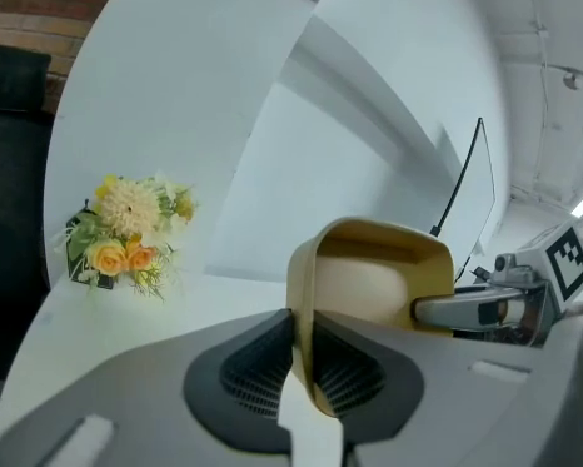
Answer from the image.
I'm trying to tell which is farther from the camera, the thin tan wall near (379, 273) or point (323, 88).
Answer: point (323, 88)
